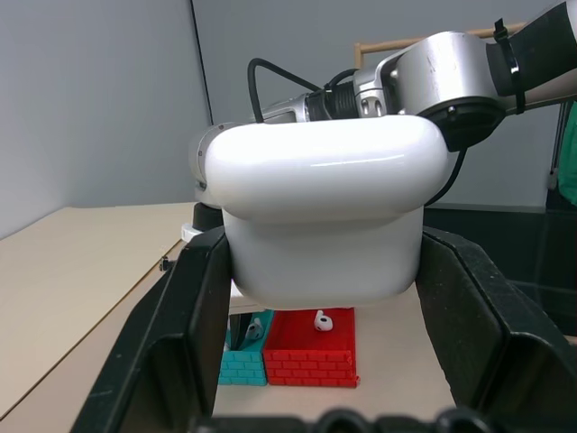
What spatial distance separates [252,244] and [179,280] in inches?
0.84

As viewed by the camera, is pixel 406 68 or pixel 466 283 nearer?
pixel 466 283

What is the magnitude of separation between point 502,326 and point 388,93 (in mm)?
237

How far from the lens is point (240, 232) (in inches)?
3.38

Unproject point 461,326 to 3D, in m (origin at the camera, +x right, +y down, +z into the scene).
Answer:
(0.034, 0.021, 0.069)

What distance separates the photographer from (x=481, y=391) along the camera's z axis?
63 millimetres

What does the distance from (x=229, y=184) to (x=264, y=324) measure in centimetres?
25.3

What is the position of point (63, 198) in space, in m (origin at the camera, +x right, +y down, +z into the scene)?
(-0.522, -0.046, 0.814)

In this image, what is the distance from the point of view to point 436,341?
3.15 inches

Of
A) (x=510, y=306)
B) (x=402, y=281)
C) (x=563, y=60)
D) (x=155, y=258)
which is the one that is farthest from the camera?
(x=155, y=258)

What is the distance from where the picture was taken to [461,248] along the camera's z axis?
0.08 m

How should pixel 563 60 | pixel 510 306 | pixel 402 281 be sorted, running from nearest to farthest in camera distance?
pixel 510 306 → pixel 402 281 → pixel 563 60

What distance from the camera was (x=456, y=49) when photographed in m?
0.24

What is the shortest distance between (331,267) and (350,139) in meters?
0.03

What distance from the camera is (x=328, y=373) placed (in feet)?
0.83

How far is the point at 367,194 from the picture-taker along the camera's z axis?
0.07 metres

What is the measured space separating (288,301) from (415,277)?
3.4cm

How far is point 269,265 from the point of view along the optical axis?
89 mm

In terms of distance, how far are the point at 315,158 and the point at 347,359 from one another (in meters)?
0.22

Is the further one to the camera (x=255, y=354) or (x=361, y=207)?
(x=255, y=354)

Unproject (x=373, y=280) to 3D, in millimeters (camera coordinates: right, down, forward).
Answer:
(21, 15, 88)

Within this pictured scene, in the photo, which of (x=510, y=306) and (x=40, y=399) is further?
(x=40, y=399)

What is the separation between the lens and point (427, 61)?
246 mm
